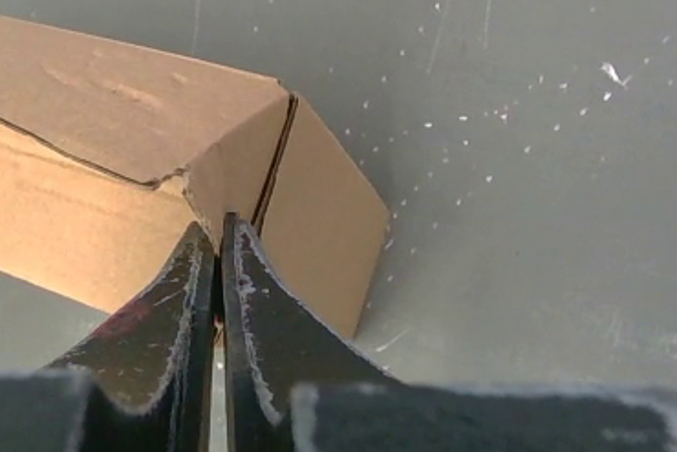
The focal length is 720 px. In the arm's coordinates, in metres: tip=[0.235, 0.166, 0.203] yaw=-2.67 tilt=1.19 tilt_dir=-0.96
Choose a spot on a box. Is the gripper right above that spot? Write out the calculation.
Box: at (50, 154)
Going straight down, the gripper lands at: (342, 290)
Gap right in the picture: about -0.043 m
Gap up in the picture: about 0.021 m
Picture right, in the arm's axes = (cos(yaw), sin(yaw)) = (cos(-2.67), sin(-2.67)) = (-0.891, -0.454)
Picture up, in the arm's axes = (-sin(yaw), cos(yaw)) = (0.454, -0.891)
Move = gap right * picture right + gap up * picture up = -0.043 * (-0.891, -0.454) + 0.021 * (0.454, -0.891) = (0.048, 0.001) m
Goal = tip + move = (0.235, 0.166) + (0.048, 0.001) = (0.283, 0.167) m
Length of the move = sqrt(0.048^2 + 0.001^2) = 0.048 m
Lined up (within 0.02 m)? 0.048 >= 0.02, so no
